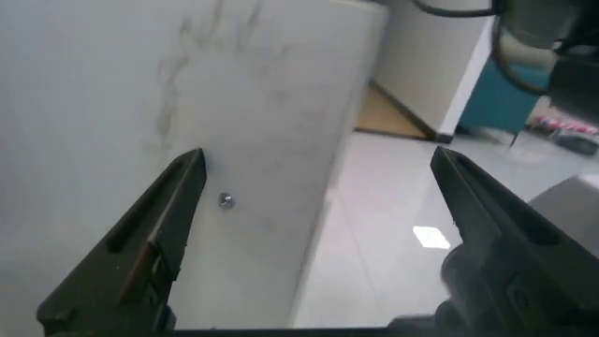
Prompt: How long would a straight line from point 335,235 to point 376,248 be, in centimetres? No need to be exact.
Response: About 14 cm, straight-line.

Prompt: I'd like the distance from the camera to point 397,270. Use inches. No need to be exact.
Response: It's 36 in away.

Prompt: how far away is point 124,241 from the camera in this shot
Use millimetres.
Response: The depth is 79 mm.

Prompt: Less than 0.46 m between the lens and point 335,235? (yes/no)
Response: no

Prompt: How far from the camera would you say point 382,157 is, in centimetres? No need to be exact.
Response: Close to 155 cm.

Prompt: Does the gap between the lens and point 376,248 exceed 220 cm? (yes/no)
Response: no

